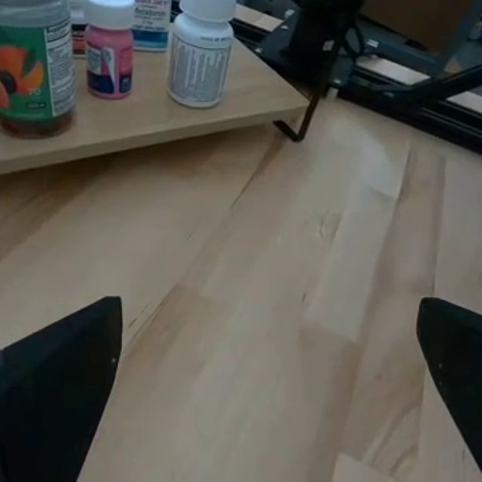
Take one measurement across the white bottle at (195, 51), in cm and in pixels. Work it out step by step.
True span ≈ 5.0 cm
Endpoints: (170, 48), (230, 55)
Span in the image = √((230 − 170)² + (55 − 48)²) = 60 px
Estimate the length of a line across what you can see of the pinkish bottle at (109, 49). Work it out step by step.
True span ≈ 3.5 cm
Endpoints: (86, 49), (131, 49)
Span in the image = 131 − 86 = 45 px
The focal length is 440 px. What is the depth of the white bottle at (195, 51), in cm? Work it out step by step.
Distance from the camera = focal length × true span ÷ span in the image = 440 × 5.0 ÷ 60 = 36.7 cm
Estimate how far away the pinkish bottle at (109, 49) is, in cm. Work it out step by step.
Distance from the camera = focal length × true span ÷ span in the image = 440 × 3.5 ÷ 45 = 34.2 cm
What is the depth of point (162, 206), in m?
0.363
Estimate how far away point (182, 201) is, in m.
0.373
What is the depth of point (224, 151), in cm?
43.3
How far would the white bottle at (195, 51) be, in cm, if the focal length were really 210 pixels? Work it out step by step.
Distance from the camera = focal length × true span ÷ span in the image = 210 × 5.0 ÷ 60 = 17.5 cm
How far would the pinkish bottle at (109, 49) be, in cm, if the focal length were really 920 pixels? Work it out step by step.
Distance from the camera = focal length × true span ÷ span in the image = 920 × 3.5 ÷ 45 = 71.6 cm
